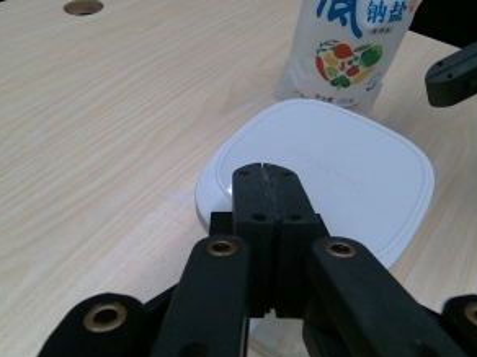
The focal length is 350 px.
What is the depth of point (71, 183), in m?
0.265
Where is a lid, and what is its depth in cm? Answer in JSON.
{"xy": [337, 175], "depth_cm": 11.9}
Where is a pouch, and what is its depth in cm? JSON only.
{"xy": [350, 49], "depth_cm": 26.6}
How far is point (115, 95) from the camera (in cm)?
33.7
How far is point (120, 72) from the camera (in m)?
0.361
